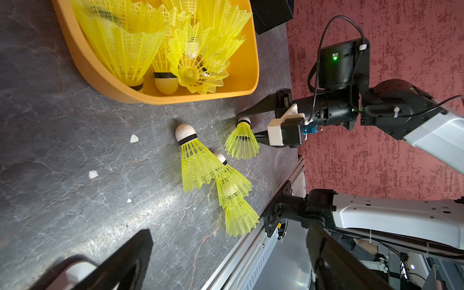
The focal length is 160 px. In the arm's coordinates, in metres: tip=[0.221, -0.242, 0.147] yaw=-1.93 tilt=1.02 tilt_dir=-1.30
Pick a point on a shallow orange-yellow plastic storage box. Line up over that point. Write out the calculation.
Shallow orange-yellow plastic storage box: pixel (240, 83)
Spot straight below the gripper: (130, 198)
Offset right in the picture ≈ 0.160 m
Offset up in the picture ≈ 0.163 m
Picture right, in the arm's axes = (cos(yaw), sin(yaw)) = (cos(-1.93), sin(-1.93)) = (-0.352, -0.936)
Picture up, in the arm's axes = (-sin(yaw), cos(yaw)) = (0.936, -0.352)
Move = offset right × picture right + offset up × picture up = 0.160 × (-0.352, -0.936) + 0.163 × (0.936, -0.352) = (0.096, -0.207) m
New position = tip + move = (0.221, -0.242) + (0.096, -0.207) = (0.317, -0.449) m
Length of the move = √(0.096² + (-0.207)²) = 0.228 m
Lined up before moving (within 0.02 m)? 0.228 ≥ 0.02, so no
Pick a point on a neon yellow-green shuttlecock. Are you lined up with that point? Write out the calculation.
Neon yellow-green shuttlecock: pixel (199, 62)
Spot straight below the gripper: (130, 198)
Offset right in the picture ≈ 0.074 m
Offset up in the picture ≈ 0.165 m
Picture right, in the arm's axes = (cos(yaw), sin(yaw)) = (cos(-1.93), sin(-1.93)) = (-0.352, -0.936)
Picture up, in the arm's axes = (-sin(yaw), cos(yaw)) = (0.936, -0.352)
Move = offset right × picture right + offset up × picture up = 0.074 × (-0.352, -0.936) + 0.165 × (0.936, -0.352) = (0.128, -0.127) m
New position = tip + move = (0.221, -0.242) + (0.128, -0.127) = (0.349, -0.369) m
Length of the move = √(0.128² + (-0.127)²) = 0.180 m
Lined up (within 0.02 m)? 0.180 ≥ 0.02, so no
